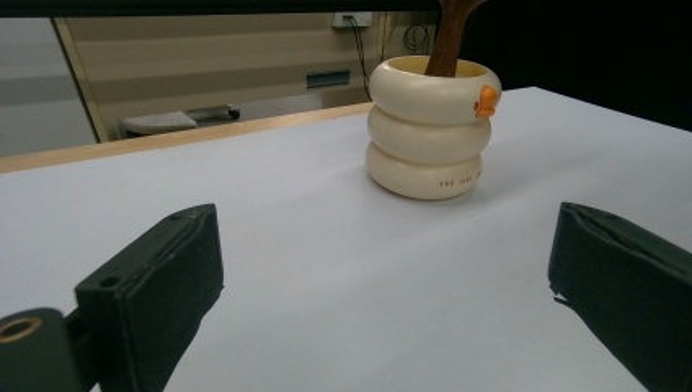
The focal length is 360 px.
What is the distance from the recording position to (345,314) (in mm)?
194

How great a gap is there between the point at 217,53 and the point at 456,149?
49.39 inches

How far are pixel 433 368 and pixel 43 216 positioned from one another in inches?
11.36

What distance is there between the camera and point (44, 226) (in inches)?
9.83

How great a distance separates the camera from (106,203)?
10.91 inches

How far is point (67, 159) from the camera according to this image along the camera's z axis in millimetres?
374

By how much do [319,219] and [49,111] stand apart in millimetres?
1248

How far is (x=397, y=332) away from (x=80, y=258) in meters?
0.202

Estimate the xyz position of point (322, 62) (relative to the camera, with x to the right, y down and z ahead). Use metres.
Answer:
(-0.103, -0.569, 1.506)

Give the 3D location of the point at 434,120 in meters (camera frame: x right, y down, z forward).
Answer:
(0.063, -0.055, 0.253)

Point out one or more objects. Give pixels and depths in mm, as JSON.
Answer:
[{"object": "cup", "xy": [423, 139], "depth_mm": 262}]

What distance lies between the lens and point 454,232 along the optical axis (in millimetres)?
259

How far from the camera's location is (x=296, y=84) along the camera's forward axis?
4.928 feet

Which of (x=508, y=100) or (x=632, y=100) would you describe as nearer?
(x=508, y=100)

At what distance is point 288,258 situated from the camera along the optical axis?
230 millimetres

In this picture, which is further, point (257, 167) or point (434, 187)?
point (257, 167)

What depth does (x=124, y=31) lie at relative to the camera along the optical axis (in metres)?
1.110
